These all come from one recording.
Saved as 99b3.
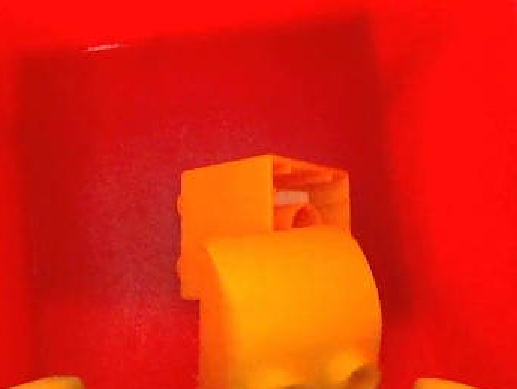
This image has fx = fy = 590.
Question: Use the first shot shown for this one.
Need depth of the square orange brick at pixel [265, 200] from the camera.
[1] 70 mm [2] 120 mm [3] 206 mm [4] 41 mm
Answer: 2

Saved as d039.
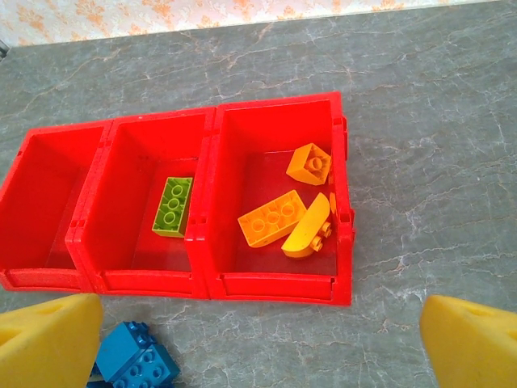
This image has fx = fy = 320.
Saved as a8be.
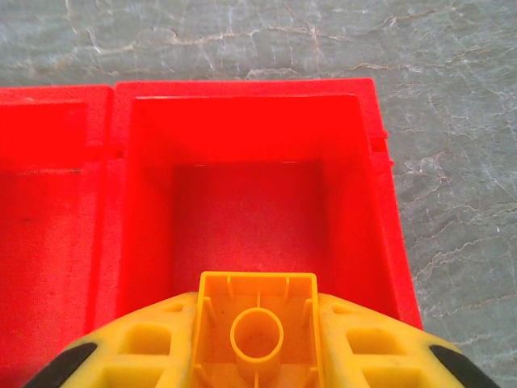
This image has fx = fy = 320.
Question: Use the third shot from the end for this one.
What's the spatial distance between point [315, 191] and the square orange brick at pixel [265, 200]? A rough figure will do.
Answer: 19 mm

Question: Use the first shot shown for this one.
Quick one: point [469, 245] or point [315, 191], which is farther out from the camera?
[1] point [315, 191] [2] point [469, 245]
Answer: 1

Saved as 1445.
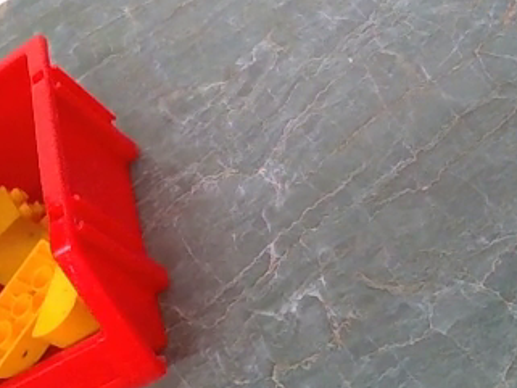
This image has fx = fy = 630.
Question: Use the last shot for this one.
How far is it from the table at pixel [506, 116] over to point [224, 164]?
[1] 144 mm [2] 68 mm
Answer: 1

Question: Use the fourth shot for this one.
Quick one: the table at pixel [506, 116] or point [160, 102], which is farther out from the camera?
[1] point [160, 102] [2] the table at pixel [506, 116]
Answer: 1

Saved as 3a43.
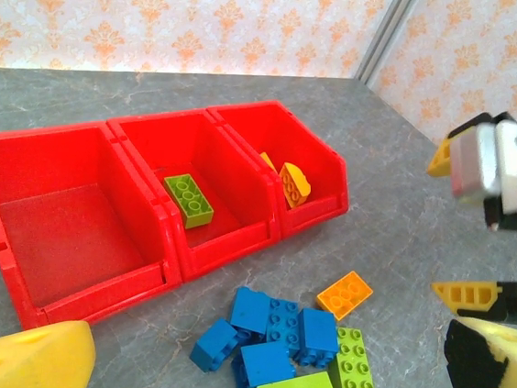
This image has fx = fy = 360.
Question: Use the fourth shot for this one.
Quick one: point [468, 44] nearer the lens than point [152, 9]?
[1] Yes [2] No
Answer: 1

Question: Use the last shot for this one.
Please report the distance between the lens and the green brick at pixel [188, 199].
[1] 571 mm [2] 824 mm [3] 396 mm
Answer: 3

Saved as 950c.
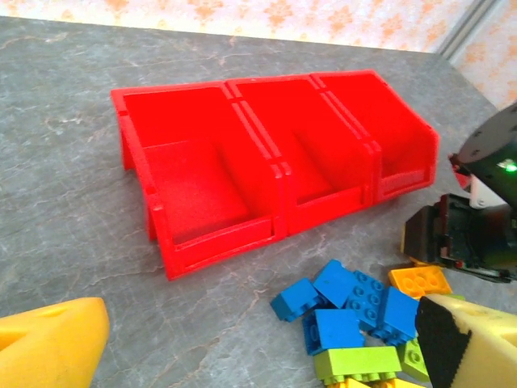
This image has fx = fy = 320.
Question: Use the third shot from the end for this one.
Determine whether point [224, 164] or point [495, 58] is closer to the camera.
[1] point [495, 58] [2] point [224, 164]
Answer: 1

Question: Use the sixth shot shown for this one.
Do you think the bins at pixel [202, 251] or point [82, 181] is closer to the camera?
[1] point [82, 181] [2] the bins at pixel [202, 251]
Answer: 2

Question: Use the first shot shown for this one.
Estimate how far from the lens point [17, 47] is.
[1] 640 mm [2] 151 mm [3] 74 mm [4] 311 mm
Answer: 2

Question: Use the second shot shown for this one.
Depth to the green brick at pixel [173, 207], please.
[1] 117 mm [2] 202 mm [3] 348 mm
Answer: 3

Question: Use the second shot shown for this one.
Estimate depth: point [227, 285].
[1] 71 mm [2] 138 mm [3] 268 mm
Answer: 3

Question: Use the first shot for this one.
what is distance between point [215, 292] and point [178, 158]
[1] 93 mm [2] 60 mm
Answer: 2

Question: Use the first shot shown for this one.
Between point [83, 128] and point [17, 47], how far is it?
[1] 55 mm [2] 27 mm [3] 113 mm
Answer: 2

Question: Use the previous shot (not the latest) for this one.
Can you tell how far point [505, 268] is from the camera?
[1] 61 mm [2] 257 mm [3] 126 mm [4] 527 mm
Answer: 4

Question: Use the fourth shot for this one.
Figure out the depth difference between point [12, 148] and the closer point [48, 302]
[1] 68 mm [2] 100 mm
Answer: 1

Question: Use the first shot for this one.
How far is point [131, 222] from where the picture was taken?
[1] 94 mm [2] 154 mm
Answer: 2

